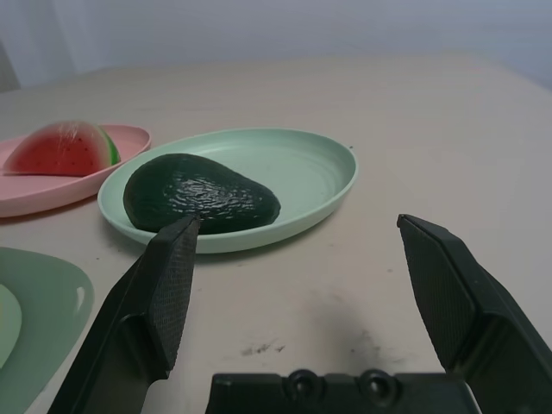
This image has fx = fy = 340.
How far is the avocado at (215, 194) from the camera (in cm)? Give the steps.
True size ~ 9.7 cm
Edges: (124, 190), (276, 198)
Apparent size = sqrt((276 - 124)**2 + (198 - 190)**2) = 152 px
Depth = focal length * true size / apparent size = 340 * 9.7 / 152 = 21.7 cm
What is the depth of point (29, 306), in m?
0.19
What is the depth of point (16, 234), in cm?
25.0
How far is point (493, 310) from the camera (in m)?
0.07
